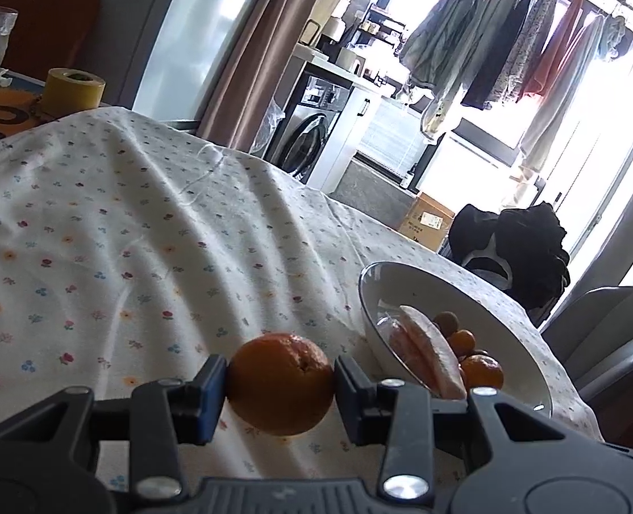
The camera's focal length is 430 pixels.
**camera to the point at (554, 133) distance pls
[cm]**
181.6 cm.

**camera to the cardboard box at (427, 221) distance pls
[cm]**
251.0 cm.

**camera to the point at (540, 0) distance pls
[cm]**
165.7 cm.

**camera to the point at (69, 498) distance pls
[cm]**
4.8 cm.

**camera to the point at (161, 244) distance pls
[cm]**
30.8 cm.

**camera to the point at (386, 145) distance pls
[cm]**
288.1 cm.

